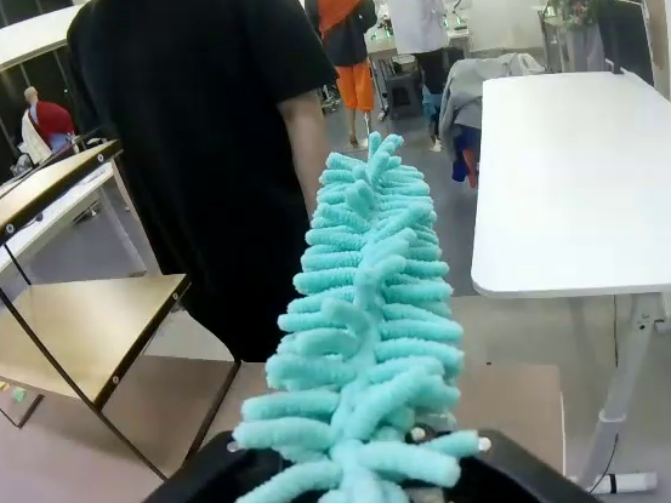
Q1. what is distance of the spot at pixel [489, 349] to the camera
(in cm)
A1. I'd say 154.1 cm.

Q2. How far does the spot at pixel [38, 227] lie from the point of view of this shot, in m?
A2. I'd estimate 1.615 m.

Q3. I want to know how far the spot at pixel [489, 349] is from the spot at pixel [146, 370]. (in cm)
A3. roughly 127.7 cm

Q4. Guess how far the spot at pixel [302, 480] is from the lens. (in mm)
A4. It's 81 mm away.

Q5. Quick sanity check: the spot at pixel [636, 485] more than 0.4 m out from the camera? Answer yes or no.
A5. Yes.

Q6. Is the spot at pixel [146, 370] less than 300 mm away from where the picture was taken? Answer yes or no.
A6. No.

